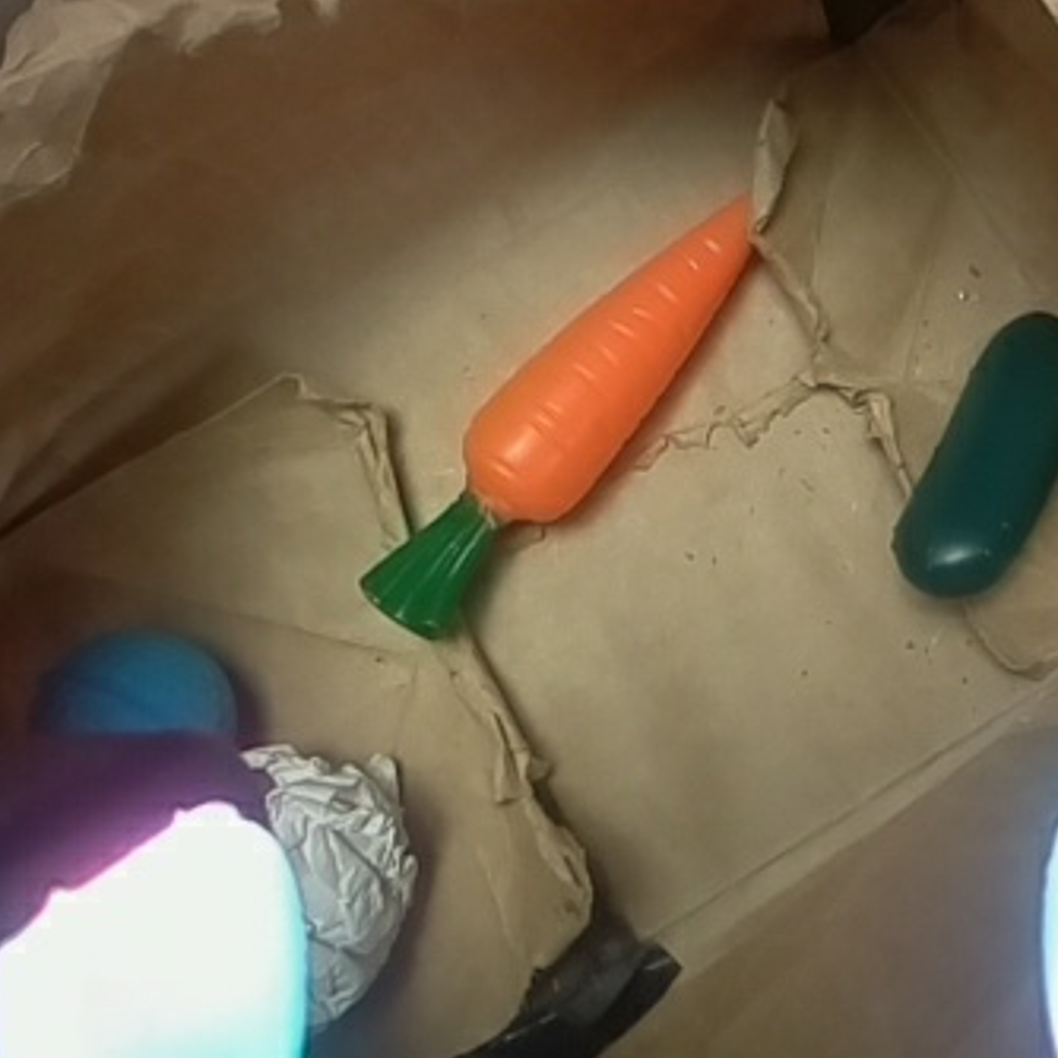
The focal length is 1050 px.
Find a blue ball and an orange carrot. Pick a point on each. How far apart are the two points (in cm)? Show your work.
Blue ball: at (137, 682), depth ≈ 19.9 cm
Orange carrot: at (609, 362), depth ≈ 21.8 cm
Difference in the image plane ≈ 11.0 cm
Depth difference = 21.8 - 19.9 = 1.9 cm
Straight-line distance = √(difference in the image plane² + depth difference²) = √(11.0² + 1.9²) = 11.2 cm
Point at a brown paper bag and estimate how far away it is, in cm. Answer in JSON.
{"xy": [305, 14], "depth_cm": 15.8}
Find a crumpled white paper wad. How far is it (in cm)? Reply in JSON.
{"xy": [343, 815], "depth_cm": 19.2}
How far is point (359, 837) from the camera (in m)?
0.193
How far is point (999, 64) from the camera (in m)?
0.216
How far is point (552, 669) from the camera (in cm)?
22.7
